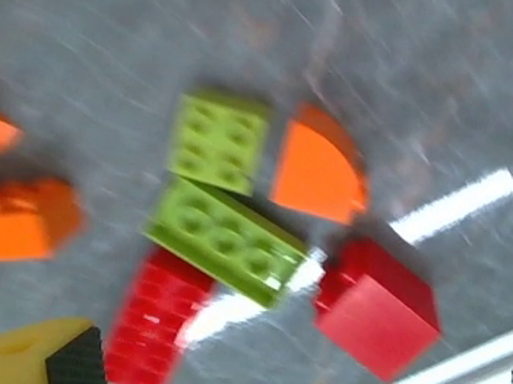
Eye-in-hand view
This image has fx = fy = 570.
Input: Can you tell how far the orange wedge seen at [317, 167] is from the camera? Answer in mm.
Output: 203 mm
Input: Set the gripper width for the red block seen at [376, 305]: how wide is it? Answer in mm.
Output: 51 mm
Input: Estimate, in the real 3D scene, the distance from the long green brick seen at [224, 243] to the red block seen at [376, 305]. Answer in mm.
Output: 68 mm
Input: depth from camera for the long green brick seen at [224, 243]
Answer in mm.
Output: 239 mm
